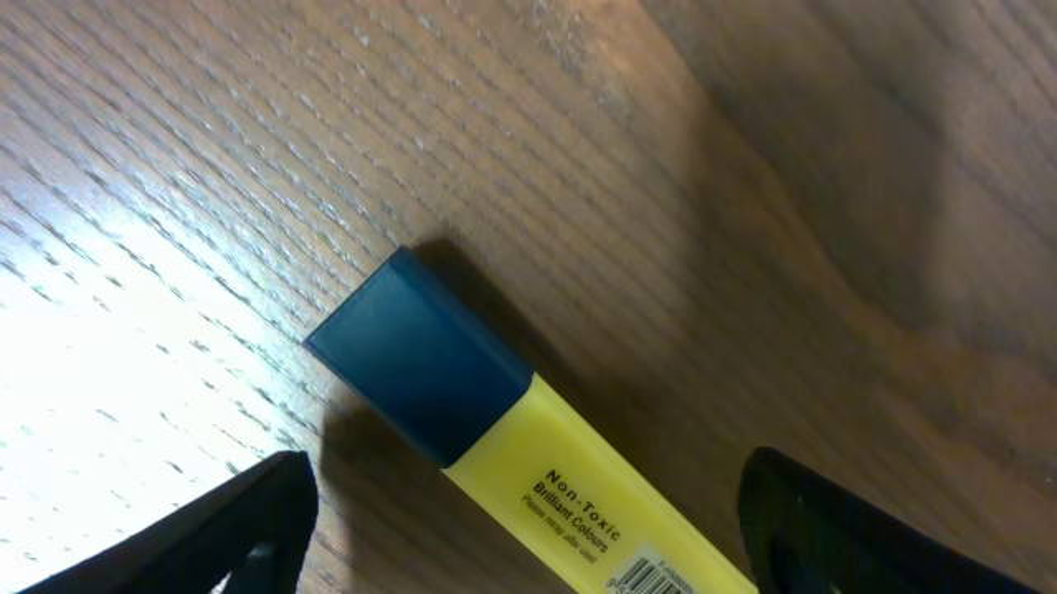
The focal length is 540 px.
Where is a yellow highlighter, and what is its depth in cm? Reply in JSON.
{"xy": [405, 345], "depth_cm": 8.9}
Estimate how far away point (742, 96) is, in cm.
11.3
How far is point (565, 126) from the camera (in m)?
0.107
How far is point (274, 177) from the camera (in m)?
0.099
